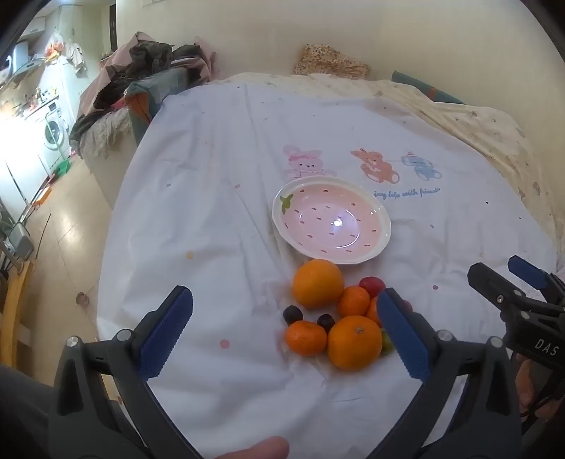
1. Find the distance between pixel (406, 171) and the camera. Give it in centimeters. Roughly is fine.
48 cm
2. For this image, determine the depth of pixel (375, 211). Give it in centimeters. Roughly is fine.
37 cm
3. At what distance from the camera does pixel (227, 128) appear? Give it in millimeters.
520 mm
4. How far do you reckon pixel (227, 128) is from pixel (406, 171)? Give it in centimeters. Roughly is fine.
48 cm
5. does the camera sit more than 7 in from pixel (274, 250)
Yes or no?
Yes
